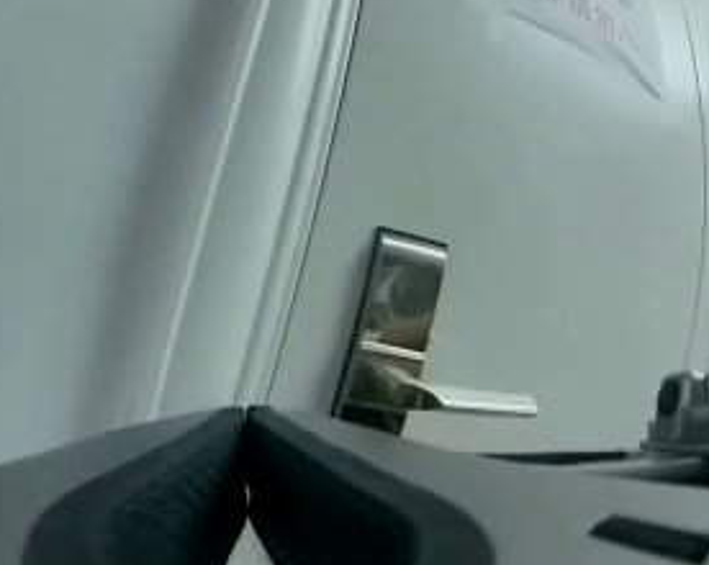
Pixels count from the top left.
point (199, 173) → point (435, 304) length (inches): 9.2
point (235, 3) to the lock plate near (402, 327) straight line (inches): 13.2
